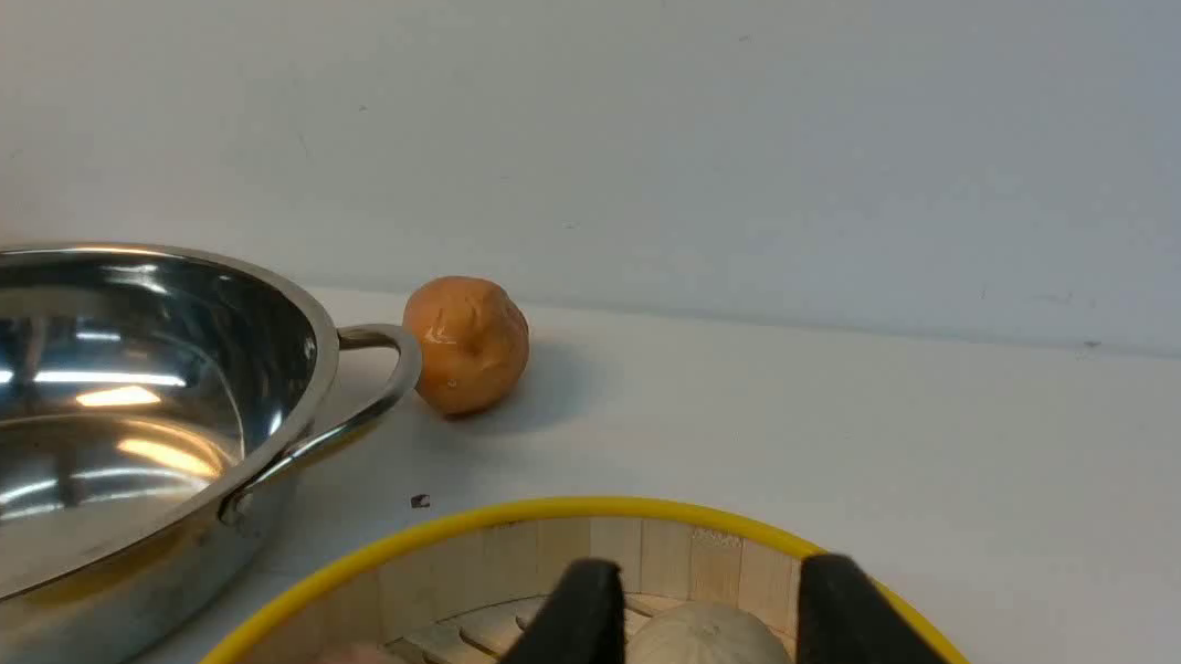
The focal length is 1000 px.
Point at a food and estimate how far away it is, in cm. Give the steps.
Pixel: (465, 320)
Edge pixels: (456, 277), (482, 409)
Size in pixels = sqrt((482 - 456)^2 + (409 - 277)^2) = 135 px
Actual size ≈ 6.7 cm
Depth = focal length * actual size / size in pixels = 1000 * 6.7 / 135 = 49.6 cm
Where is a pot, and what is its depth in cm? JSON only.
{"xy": [146, 354], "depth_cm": 46.8}
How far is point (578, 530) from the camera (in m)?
0.358
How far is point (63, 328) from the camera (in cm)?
46.1
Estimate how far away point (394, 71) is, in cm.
56.7
